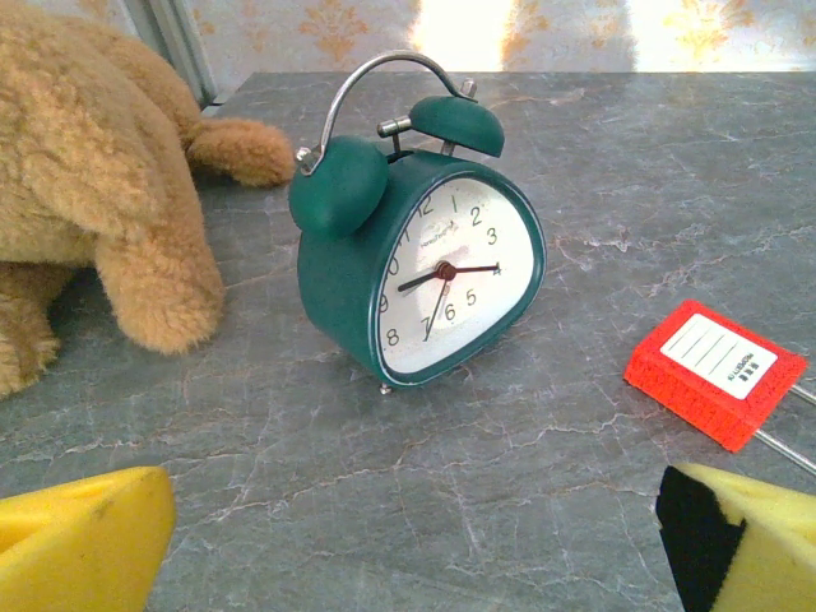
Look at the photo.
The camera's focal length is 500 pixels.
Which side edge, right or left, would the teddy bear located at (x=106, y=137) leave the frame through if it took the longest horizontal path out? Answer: right
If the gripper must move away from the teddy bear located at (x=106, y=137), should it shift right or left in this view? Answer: right
